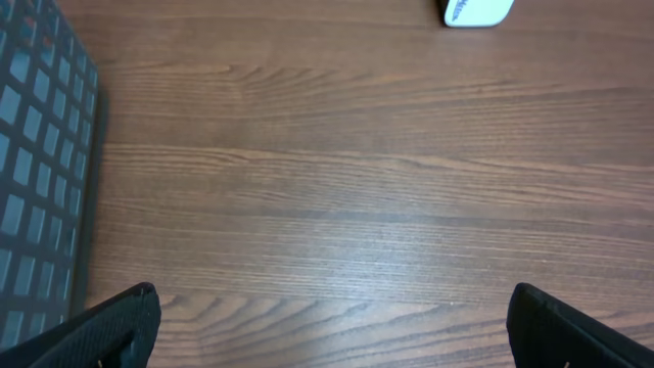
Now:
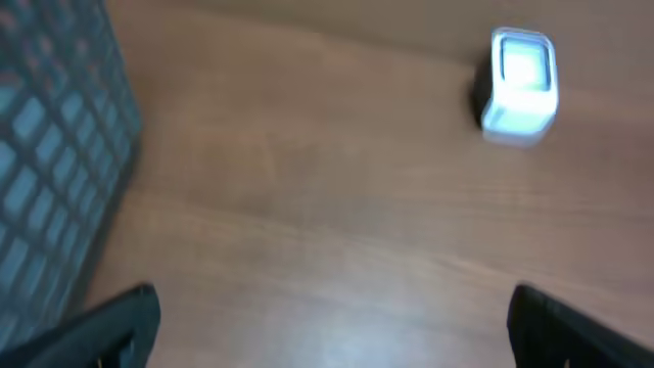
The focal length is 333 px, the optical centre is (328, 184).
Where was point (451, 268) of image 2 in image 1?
[420, 166]
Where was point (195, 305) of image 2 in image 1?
[192, 233]
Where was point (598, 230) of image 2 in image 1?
[560, 110]
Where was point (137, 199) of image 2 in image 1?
[116, 150]
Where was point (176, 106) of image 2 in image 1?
[131, 50]
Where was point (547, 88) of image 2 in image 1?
out of view
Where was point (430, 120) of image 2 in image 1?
[393, 23]
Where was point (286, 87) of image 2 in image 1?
[240, 11]
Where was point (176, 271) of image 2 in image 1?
[168, 208]
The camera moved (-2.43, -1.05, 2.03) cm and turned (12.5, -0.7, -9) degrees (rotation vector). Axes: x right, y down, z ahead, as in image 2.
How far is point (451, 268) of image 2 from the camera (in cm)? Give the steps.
Same point in image 1: (420, 166)
Lens distortion: small
Without the rotation = (420, 166) rotated by (-12.5, 0.7, 9) degrees = (422, 254)
Parallax in x = 422 - 451 = -29 px
Pixels from centre = 422 - 328 = 94 px
Depth = (focal length * move right - pixels from centre * move ahead) / parallax = (333 * (-2.43) - 94 * 2.03) / (-29) = (-809.19 - 190.82) / (-29) = -1000.01 / (-29) = 34.5 cm
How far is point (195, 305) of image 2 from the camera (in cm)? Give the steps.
Same point in image 1: (192, 233)
Lens distortion: small
Without the rotation = (192, 233) rotated by (-12.5, 0.7, 9) degrees = (178, 287)
Parallax in y = 287 - 305 = -18 px
Pixels from centre = 287 - 184 = 103 px
Depth = (focal length * move down - pixels from centre * move ahead) / parallax = (333 * (-1.05) - 103 * 2.03) / (-18) = (-349.65 - 209.09) / (-18) = -558.74 / (-18) = 31.0 cm
